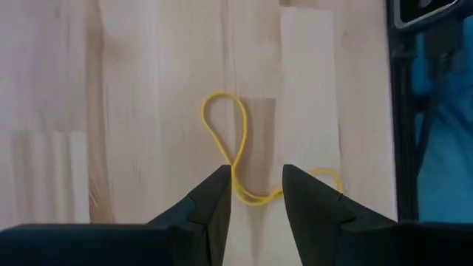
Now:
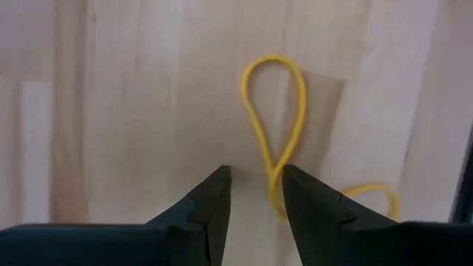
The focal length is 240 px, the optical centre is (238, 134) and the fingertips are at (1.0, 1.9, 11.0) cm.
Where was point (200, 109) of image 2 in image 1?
[176, 133]
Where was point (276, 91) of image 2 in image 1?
[226, 113]
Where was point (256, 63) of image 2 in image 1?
[208, 98]
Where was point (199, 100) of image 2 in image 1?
[175, 128]
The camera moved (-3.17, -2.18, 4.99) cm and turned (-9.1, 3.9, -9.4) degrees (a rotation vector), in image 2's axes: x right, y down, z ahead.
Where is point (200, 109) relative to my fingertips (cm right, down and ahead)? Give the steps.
Match in image 1: (176, 133)
Lens distortion: small
With the camera's turn undone = (176, 133) rotated by (9.1, -3.9, 9.4) degrees = (161, 82)
Shift in x = 161 - 200 = -39 px
Pixels from centre = 161 - 238 = -77 px
Depth = (focal length * move right - pixels from centre * move ahead) / shift = (240 * (-3.17) - (-77) * 4.99) / (-39) = (-760.8 - (-384.23)) / (-39) = -376.57 / (-39) = 9.7 cm
Right of the camera = (x - centre x) * depth / focal length = (200 - 238) * 9.7 / 240 = -1.5 cm
Down from the camera = (y - centre y) * depth / focal length = (109 - 134) * 9.7 / 240 = -1.0 cm
From the fingertips = (right, down, depth) - fingertips = (-1.5, -1.0, 9.7) - (1.0, 1.9, 11.0) = (-2.5, -2.9, -1.3) cm
Would the fingertips close on that exact spot? no
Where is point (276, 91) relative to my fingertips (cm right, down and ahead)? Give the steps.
Match in image 1: (226, 113)
Lens distortion: small
With the camera's turn undone = (226, 113) rotated by (9.1, -3.9, 9.4) degrees = (216, 71)
Shift in x = 216 - 276 = -60 px
Pixels from centre = 216 - 238 = -22 px
Depth = (focal length * move right - pixels from centre * move ahead) / shift = (240 * (-3.17) - (-22) * 4.99) / (-60) = (-760.8 - (-109.78)) / (-60) = -651.02 / (-60) = 10.9 cm
Right of the camera = (x - centre x) * depth / focal length = (276 - 238) * 10.9 / 240 = 1.7 cm
Down from the camera = (y - centre y) * depth / focal length = (91 - 134) * 10.9 / 240 = -2.0 cm
From the fingertips = (right, down, depth) - fingertips = (1.7, -2.0, 10.9) - (1.0, 1.9, 11.0) = (0.7, -3.9, -0.1) cm
Would the fingertips close on that exact spot? no
